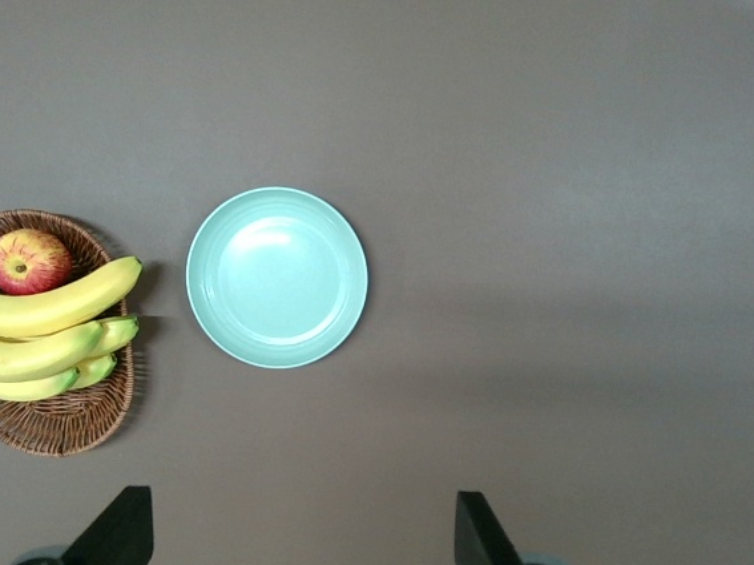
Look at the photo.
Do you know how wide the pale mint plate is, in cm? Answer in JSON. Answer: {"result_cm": 20.0}
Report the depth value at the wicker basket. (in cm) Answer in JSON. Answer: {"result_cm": 60.7}
